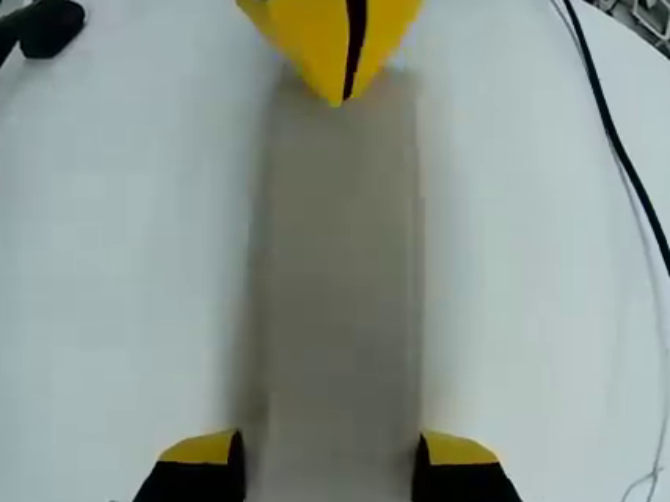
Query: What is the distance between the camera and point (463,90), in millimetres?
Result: 153 mm.
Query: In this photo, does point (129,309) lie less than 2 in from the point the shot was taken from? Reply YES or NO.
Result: NO.
